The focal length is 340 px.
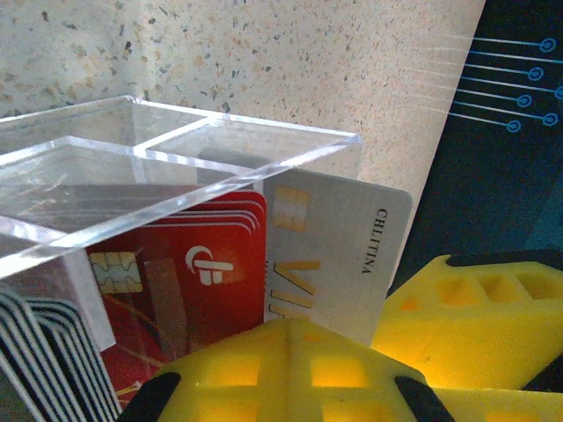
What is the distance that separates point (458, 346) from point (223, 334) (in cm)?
6.6

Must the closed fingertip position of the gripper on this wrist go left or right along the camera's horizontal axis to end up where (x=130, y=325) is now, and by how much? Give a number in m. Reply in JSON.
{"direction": "left", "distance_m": 0.038}

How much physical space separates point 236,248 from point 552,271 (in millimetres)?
93

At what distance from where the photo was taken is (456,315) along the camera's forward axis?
0.092 meters

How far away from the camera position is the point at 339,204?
8.5 centimetres

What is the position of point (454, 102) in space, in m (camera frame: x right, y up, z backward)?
(0.277, 0.173, -0.543)

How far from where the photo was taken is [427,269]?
10.8cm

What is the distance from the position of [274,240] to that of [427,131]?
41.9 centimetres

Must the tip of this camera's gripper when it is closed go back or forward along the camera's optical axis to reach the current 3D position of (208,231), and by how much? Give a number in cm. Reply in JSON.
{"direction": "back", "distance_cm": 2.0}

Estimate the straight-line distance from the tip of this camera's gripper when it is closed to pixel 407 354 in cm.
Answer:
3.6

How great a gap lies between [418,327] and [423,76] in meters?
0.319

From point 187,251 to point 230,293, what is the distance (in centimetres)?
1.5

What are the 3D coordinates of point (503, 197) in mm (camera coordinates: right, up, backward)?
(357, 21, -545)

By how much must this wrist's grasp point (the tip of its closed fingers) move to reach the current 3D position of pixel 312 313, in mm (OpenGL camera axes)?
(8, 5, -3)

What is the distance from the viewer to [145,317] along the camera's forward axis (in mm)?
82

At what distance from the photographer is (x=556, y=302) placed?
0.299ft

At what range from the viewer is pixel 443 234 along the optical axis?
0.610m

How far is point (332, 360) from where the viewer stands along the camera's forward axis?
0.070 m

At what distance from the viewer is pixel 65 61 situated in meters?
0.083

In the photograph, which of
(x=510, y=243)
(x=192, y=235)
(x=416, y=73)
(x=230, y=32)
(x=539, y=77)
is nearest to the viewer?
(x=192, y=235)

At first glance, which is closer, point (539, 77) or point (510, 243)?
point (539, 77)

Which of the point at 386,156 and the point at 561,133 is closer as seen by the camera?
the point at 386,156

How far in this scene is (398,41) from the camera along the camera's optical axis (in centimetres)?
25.7

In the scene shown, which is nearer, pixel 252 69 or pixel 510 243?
pixel 252 69

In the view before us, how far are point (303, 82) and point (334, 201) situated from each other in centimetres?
10.6

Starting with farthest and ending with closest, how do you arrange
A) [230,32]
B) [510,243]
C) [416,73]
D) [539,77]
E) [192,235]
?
[510,243] > [539,77] > [416,73] > [230,32] > [192,235]

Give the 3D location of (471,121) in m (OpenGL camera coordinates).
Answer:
(0.301, 0.141, -0.539)
